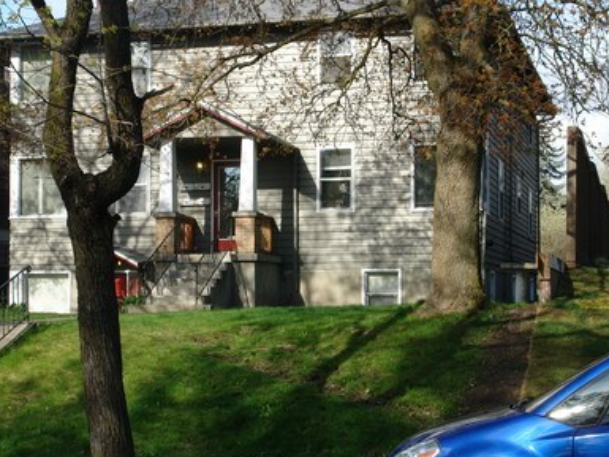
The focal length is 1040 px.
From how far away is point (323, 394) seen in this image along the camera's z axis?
43.6 feet

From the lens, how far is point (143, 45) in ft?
82.2

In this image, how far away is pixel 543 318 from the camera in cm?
1553

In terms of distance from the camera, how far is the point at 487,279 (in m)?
25.6

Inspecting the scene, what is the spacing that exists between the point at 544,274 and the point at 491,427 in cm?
1080

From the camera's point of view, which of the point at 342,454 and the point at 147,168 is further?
the point at 147,168

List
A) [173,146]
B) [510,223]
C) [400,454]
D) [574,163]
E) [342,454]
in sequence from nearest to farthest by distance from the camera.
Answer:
[400,454] → [342,454] → [574,163] → [173,146] → [510,223]

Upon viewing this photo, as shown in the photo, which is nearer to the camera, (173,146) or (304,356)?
(304,356)

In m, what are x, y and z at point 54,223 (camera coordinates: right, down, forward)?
(-6.20, -0.12, 25.78)

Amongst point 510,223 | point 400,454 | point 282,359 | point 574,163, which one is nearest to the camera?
point 400,454

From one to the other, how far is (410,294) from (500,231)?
4548 millimetres

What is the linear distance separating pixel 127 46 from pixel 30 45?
16.1 m

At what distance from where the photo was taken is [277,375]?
14.1m

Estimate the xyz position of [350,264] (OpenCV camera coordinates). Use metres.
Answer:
(1.08, 0.86, 24.53)

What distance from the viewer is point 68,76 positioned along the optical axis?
1004 cm

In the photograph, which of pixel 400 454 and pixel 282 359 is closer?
pixel 400 454

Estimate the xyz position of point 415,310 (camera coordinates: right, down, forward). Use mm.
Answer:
(1727, 1284, 16289)

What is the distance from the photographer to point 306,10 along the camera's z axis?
2586cm

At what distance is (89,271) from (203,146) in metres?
15.4

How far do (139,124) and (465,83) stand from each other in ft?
22.1

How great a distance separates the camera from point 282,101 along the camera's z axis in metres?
17.6

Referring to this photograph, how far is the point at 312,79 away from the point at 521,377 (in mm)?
8428

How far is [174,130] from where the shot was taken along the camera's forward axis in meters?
17.4
